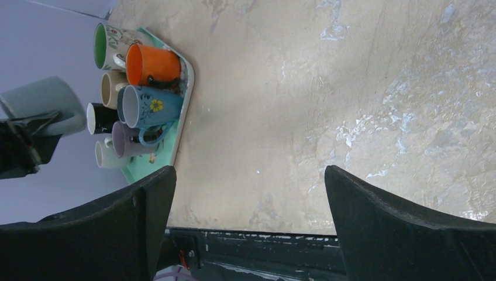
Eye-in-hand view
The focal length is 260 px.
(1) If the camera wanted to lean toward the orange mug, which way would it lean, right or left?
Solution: left
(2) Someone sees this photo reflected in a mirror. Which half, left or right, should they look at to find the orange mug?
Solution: right
